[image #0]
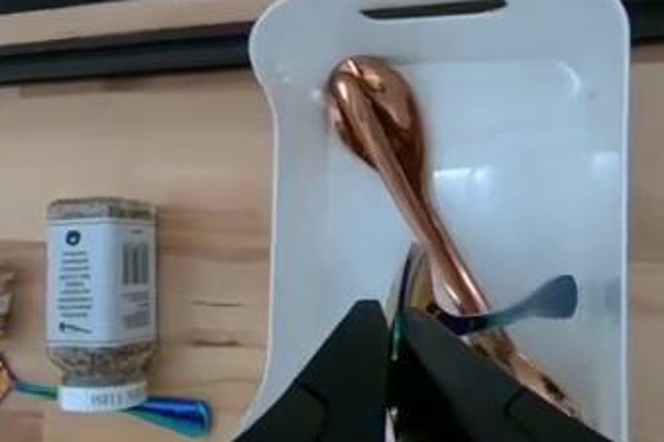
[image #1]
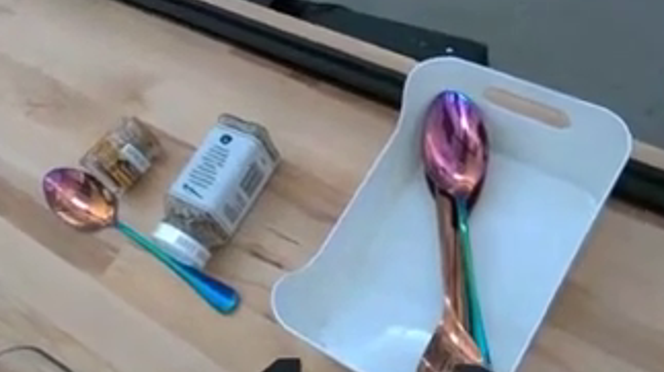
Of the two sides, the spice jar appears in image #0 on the left.
